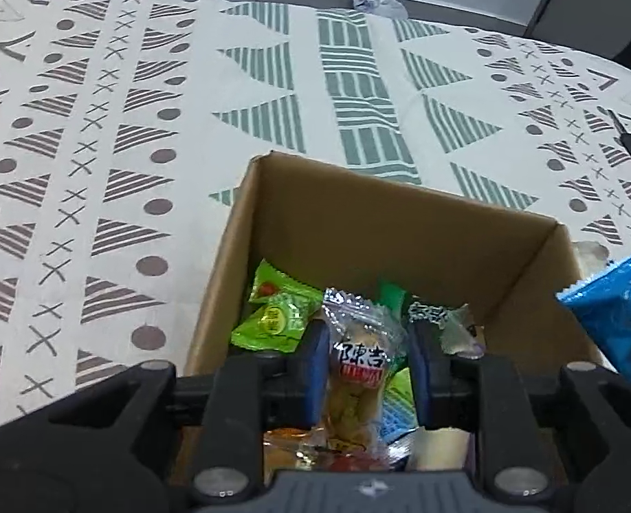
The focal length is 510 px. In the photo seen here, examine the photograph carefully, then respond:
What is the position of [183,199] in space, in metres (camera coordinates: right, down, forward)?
(-0.087, -0.036, 0.327)

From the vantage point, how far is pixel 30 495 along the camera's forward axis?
0.055 meters

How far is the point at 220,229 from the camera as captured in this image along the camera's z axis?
31.7cm

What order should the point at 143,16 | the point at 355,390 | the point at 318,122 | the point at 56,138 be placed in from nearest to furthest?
the point at 355,390 → the point at 56,138 → the point at 318,122 → the point at 143,16

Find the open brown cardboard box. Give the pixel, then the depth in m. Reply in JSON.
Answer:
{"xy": [377, 225], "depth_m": 0.248}

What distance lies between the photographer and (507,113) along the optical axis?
455mm

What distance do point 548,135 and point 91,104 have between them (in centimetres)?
41.4

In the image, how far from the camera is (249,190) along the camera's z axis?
218 mm

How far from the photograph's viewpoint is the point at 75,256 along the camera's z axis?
0.287 meters

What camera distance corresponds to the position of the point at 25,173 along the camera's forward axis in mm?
320

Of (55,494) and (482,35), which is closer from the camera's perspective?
(55,494)

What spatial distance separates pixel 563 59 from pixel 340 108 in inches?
13.29

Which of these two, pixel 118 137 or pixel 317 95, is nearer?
pixel 118 137

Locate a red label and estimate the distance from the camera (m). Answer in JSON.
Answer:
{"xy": [359, 365], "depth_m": 0.139}

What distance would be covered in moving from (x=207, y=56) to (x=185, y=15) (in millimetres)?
75

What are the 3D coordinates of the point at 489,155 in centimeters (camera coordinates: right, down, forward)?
(14.9, -8.6, 41.6)

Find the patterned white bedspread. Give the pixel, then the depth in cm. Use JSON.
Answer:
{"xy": [102, 135], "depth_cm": 35.5}

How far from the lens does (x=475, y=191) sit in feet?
1.262

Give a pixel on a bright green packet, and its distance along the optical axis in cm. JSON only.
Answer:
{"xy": [272, 314], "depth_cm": 24.7}

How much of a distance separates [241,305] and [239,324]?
1.1 cm

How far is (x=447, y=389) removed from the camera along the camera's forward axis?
0.327 feet
